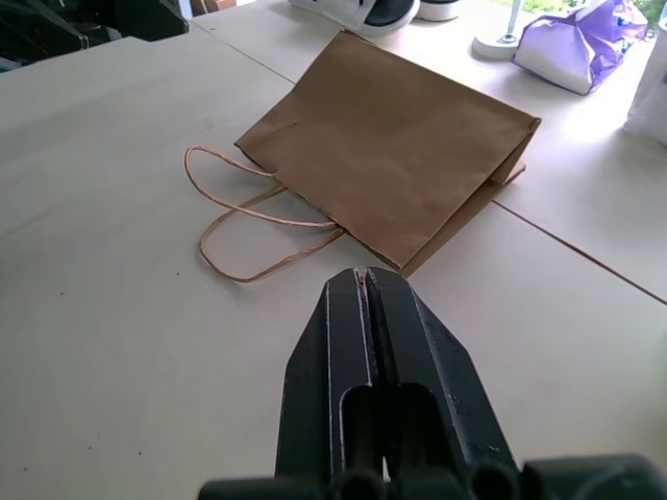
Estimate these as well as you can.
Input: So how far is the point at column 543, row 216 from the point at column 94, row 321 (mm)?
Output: It's about 333 mm.
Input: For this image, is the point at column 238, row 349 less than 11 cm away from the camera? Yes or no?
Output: No
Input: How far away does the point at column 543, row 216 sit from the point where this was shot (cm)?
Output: That's 31.7 cm.
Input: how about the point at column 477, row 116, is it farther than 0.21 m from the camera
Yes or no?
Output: Yes
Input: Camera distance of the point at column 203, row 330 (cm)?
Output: Its depth is about 26.4 cm.
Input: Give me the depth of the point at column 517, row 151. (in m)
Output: That's 0.306 m.
